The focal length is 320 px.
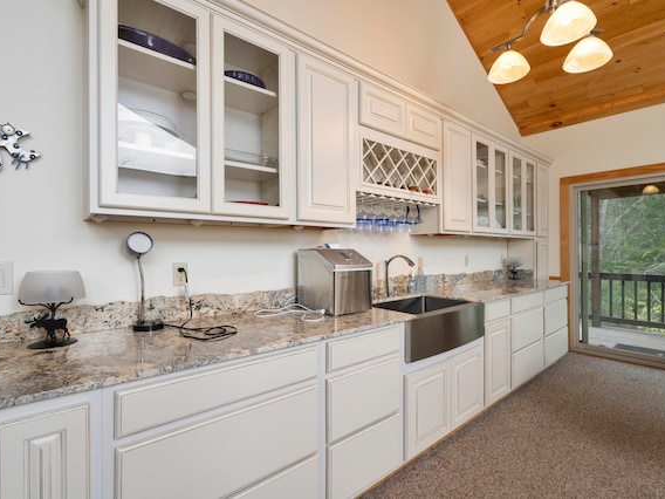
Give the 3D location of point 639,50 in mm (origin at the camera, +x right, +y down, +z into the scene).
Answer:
(2719, -1758, 2921)

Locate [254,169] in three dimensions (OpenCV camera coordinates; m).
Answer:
(-0.39, -0.40, 1.58)

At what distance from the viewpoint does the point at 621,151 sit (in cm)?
351

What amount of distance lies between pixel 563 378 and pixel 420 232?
2008mm

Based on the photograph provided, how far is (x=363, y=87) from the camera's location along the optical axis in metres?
1.95

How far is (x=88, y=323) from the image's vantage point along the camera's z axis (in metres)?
1.31

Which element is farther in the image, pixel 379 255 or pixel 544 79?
pixel 544 79

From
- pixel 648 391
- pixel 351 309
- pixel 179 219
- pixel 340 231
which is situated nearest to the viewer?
pixel 179 219

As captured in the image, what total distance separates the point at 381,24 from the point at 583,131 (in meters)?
2.76

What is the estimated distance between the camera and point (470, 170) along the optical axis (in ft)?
9.06

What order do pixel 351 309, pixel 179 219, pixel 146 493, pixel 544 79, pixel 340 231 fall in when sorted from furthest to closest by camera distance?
pixel 544 79 > pixel 340 231 > pixel 351 309 > pixel 179 219 > pixel 146 493

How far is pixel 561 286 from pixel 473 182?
1634mm

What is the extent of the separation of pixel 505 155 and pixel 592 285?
1972 mm

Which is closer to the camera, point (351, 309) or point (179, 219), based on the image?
point (179, 219)

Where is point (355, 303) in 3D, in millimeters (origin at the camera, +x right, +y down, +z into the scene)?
(122, 297, 1757)

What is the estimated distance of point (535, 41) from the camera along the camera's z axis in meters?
3.09

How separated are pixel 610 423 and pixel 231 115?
3.13m

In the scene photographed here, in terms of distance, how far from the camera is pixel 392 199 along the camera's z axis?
2.21 meters

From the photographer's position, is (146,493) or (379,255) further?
(379,255)

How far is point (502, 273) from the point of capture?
385 centimetres

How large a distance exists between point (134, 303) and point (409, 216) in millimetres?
1984

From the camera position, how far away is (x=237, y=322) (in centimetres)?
153

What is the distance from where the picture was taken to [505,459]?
1871 mm
